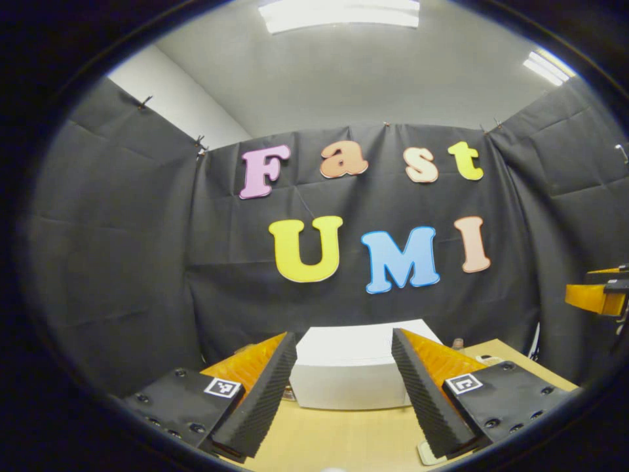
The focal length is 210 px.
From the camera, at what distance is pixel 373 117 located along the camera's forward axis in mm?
2290

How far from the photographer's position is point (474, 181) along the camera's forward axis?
3.106 ft

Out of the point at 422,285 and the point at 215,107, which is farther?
the point at 215,107

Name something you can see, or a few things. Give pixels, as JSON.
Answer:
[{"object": "wooden table", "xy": [341, 436]}]

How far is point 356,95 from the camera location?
79.14 inches

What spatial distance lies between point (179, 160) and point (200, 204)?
39.2cm

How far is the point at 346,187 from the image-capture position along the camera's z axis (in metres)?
1.057

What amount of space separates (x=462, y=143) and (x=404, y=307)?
124.5 centimetres

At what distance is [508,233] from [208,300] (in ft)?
5.526

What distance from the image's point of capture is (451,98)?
1.606 m

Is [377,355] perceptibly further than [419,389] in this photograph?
Yes

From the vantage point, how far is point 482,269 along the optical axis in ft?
2.677

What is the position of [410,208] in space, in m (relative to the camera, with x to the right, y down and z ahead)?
(0.487, -0.165, 0.982)

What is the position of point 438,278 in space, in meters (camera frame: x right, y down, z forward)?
(0.606, 0.242, 0.881)

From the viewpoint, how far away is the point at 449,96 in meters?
1.592

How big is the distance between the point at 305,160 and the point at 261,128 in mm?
2179

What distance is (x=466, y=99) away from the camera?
4.958ft
